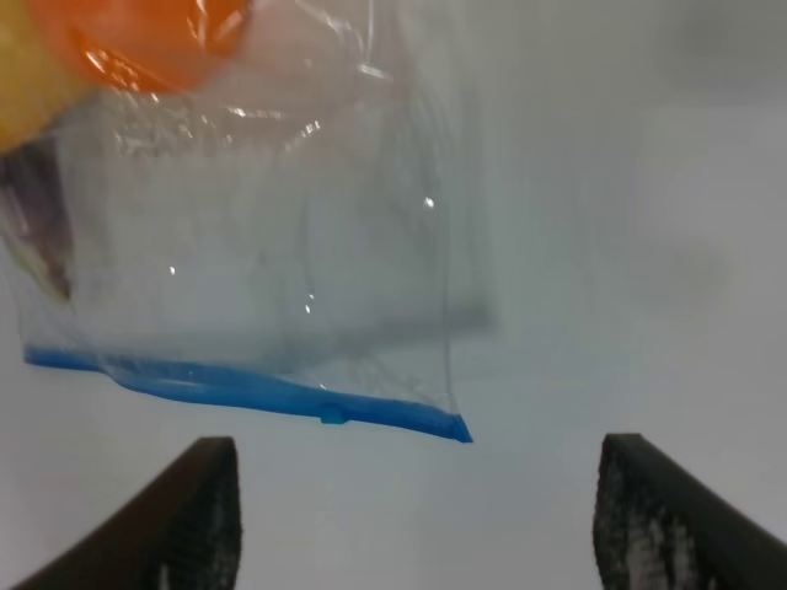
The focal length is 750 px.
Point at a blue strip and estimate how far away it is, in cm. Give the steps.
Pixel: (296, 400)
Opposite edges: (246, 407), (251, 373)
Size in pixels = √((251 - 246)² + (407 - 373)²) = 34 px
Physical size ≈ 1.4 cm
Distance = focal length × physical size / size in pixels = 750 × 1.4 / 34 = 30.9 cm
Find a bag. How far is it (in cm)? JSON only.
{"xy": [225, 228], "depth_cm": 29.4}
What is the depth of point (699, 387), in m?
0.20
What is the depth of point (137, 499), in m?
0.10
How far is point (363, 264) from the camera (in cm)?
25.8
